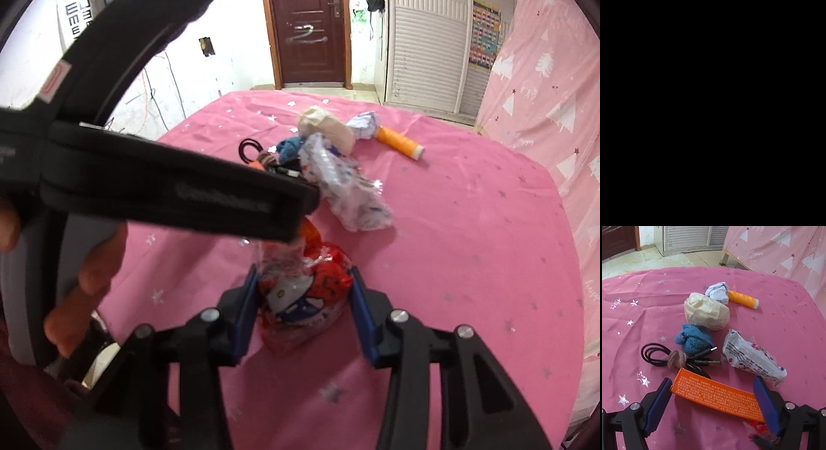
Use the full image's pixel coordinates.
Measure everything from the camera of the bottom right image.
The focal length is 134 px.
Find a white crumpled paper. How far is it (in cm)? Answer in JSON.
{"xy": [718, 293], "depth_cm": 17.0}
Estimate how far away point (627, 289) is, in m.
0.182
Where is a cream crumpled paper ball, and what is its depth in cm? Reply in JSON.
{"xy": [706, 312], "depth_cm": 12.3}
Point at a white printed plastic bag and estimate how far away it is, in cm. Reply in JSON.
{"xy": [752, 358], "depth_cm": 11.5}
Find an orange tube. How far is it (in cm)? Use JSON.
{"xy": [743, 299], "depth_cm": 19.3}
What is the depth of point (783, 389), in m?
0.144
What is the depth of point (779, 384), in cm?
12.4
